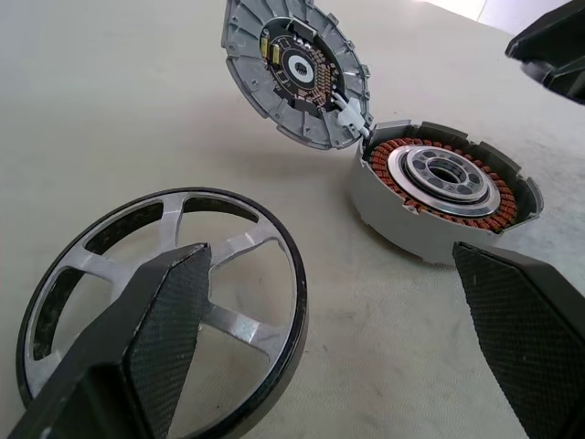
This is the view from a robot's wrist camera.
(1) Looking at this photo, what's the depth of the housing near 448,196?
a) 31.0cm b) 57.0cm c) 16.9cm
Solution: c)
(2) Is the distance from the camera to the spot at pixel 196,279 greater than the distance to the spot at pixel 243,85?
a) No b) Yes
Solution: a)
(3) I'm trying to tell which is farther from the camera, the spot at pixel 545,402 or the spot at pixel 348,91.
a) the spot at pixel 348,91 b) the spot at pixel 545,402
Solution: a)
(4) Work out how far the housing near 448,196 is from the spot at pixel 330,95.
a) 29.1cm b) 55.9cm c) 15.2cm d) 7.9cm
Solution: d)
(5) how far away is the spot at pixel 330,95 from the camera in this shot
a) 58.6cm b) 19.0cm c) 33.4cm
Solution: b)
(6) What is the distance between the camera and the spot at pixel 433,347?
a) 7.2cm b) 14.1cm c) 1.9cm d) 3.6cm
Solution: b)
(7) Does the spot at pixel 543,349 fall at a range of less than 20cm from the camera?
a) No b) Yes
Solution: b)
